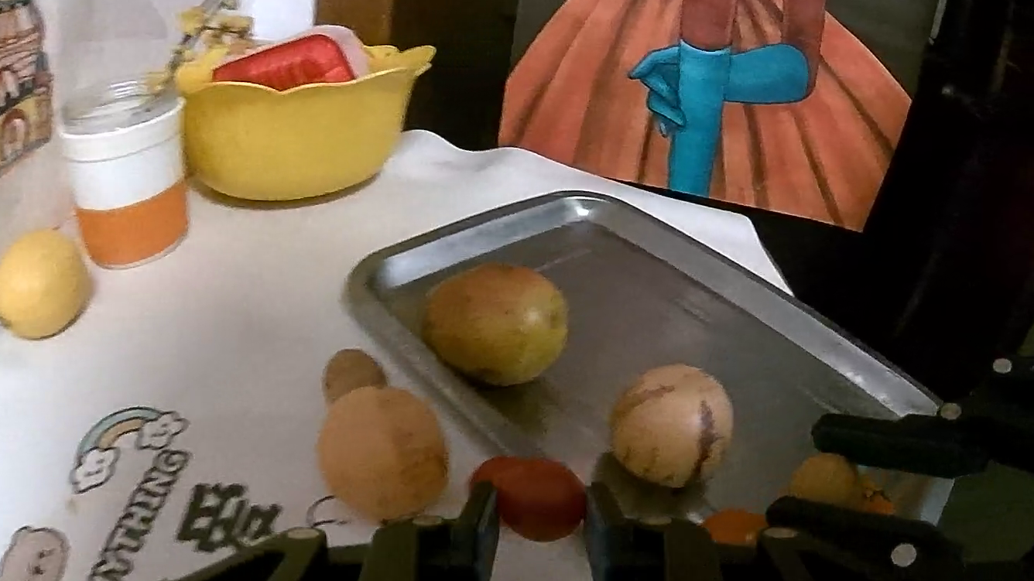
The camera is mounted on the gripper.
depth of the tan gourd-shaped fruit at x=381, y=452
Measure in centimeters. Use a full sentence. From the lens, the tan gourd-shaped fruit at x=381, y=452 is about 17.3 centimeters away.
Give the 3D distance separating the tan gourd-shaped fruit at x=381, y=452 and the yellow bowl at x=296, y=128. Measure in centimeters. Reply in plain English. Straight-line distance, the tan gourd-shaped fruit at x=381, y=452 to the yellow bowl at x=296, y=128: 24.5 centimeters.
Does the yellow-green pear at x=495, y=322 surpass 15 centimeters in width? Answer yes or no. No.
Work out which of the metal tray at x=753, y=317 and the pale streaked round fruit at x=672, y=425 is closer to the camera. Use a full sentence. Looking at the metal tray at x=753, y=317 and the pale streaked round fruit at x=672, y=425, what sits nearer the lens is the pale streaked round fruit.
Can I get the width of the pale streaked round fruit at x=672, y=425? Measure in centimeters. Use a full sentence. The physical width of the pale streaked round fruit at x=672, y=425 comes out to 4.5 centimeters.
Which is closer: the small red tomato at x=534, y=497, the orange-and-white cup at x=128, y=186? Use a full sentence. Of the two, the small red tomato at x=534, y=497 and the orange-and-white cup at x=128, y=186, the one nearest the camera is the small red tomato.
